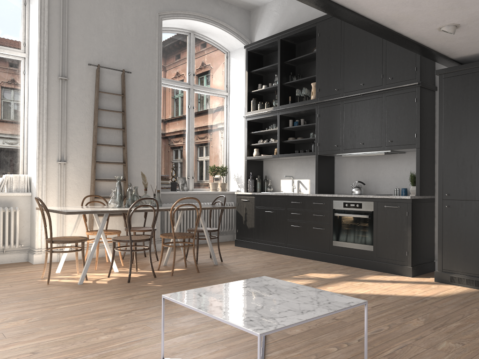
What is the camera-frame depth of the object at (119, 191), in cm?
521.4
